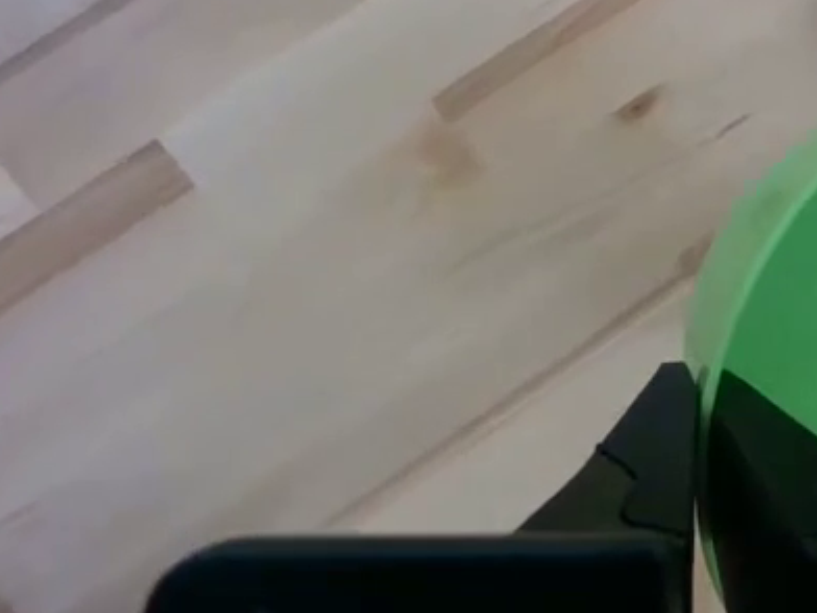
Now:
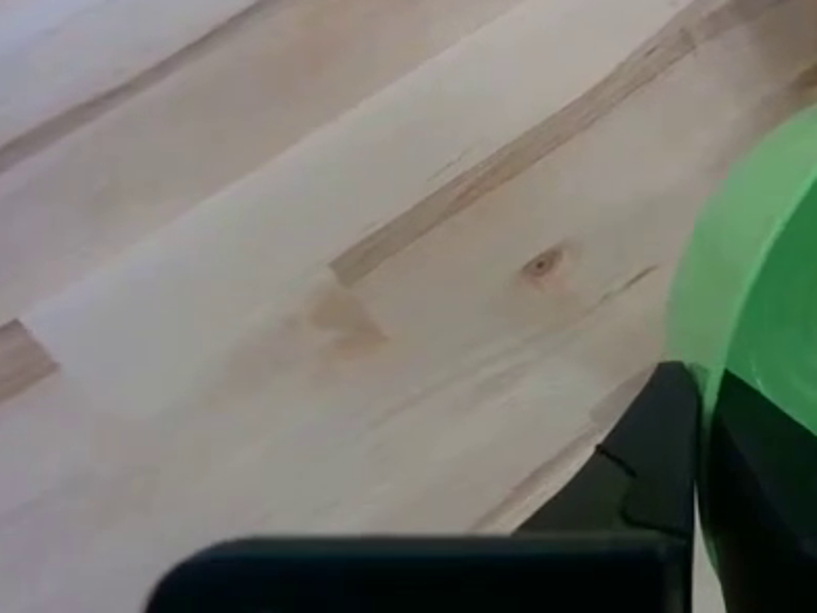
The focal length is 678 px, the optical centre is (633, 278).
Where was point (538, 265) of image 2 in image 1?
[634, 108]
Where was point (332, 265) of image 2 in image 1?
[436, 99]
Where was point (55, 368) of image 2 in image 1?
[190, 187]
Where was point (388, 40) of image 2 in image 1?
out of view
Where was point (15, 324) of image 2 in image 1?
[155, 144]
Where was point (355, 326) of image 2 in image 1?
[457, 161]
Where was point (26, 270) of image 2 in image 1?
[160, 93]
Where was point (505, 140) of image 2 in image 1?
out of view
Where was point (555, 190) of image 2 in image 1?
[653, 32]
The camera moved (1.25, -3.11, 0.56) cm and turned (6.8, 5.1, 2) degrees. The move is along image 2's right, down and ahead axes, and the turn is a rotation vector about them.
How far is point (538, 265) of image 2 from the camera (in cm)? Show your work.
Match in image 1: (634, 108)
Lens distortion: small
Without the rotation = (634, 108) rotated by (-6.8, -5.1, -2) degrees = (570, 192)
Disparity in y = 192 - 265 = -73 px
Pixels from centre = 192 - 278 = -86 px
Depth = (focal length * move down - pixels from centre * move ahead) / disparity = (678 * (-3.11) - (-86) * 0.56) / (-73) = (-2108.58 - (-48.16)) / (-73) = -2060.42 / (-73) = 28.2 cm
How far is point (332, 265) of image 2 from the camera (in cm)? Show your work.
Match in image 1: (436, 99)
Lens distortion: small
Without the rotation = (436, 99) rotated by (-6.8, -5.1, -2) degrees = (369, 187)
Disparity in y = 187 - 265 = -78 px
Pixels from centre = 187 - 278 = -91 px
Depth = (focal length * move down - pixels from centre * move ahead) / disparity = (678 * (-3.11) - (-91) * 0.56) / (-78) = (-2108.58 - (-50.96)) / (-78) = -2057.62 / (-78) = 26.4 cm
